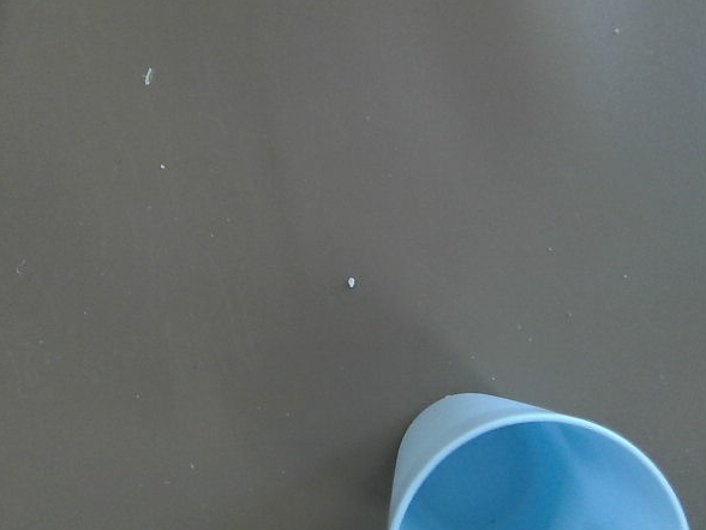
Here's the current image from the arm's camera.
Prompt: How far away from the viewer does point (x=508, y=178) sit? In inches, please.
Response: Depth: 8.9 inches.

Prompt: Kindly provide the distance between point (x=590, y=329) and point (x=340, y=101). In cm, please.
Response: Close to 13.7 centimeters.

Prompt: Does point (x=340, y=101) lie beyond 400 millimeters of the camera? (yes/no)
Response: no

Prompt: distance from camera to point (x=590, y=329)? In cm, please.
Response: The depth is 22.3 centimeters.

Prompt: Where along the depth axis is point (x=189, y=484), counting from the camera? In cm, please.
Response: The camera is 22.0 centimeters from point (x=189, y=484).

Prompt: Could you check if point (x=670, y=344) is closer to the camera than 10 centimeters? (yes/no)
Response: no

